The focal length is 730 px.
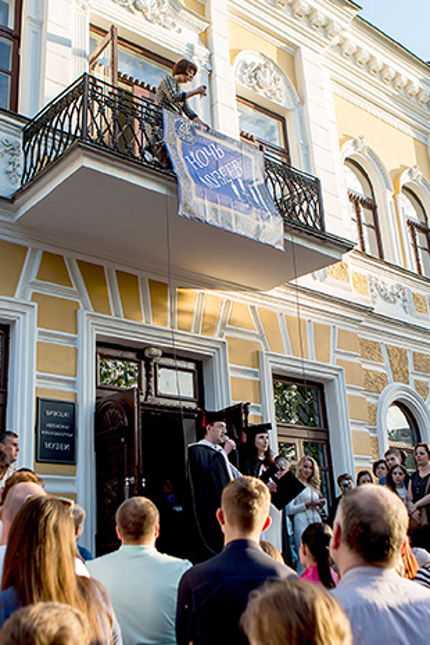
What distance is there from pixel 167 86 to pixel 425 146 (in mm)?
9557

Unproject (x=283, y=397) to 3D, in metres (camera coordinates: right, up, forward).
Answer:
(1.09, -1.19, 11.75)

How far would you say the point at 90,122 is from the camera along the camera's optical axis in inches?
347

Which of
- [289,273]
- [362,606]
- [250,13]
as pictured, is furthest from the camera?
[250,13]

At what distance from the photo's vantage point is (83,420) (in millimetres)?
8798

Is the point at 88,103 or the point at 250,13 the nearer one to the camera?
the point at 88,103

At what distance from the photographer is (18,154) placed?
9065 mm

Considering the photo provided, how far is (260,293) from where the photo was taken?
11.6m

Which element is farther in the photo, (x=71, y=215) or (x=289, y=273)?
(x=289, y=273)

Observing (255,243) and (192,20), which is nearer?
(255,243)

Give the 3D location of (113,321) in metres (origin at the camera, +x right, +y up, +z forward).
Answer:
(-1.33, 0.02, 9.48)

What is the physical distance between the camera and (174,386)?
10386 millimetres

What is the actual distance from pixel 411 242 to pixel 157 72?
7.11 m

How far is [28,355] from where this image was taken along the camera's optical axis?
28.0 feet

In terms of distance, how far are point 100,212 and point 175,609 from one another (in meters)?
6.16

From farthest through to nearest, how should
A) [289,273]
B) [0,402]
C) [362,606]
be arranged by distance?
[289,273], [0,402], [362,606]

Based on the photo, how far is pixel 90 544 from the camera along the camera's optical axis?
337 inches

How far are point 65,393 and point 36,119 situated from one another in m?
3.41

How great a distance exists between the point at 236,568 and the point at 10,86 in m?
8.30

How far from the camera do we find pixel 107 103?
345 inches

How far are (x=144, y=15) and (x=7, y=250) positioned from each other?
5075mm

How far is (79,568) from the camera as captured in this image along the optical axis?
2.98 m

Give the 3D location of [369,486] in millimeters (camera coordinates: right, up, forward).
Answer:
(606, -643, 2929)
